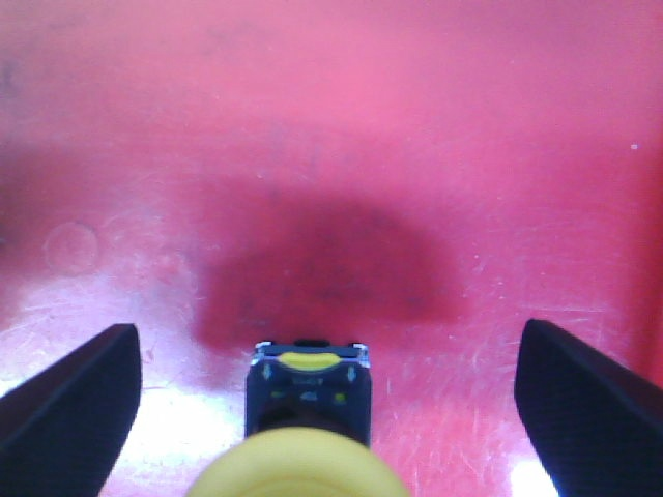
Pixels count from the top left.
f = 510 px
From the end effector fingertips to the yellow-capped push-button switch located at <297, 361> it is 1.2 cm.
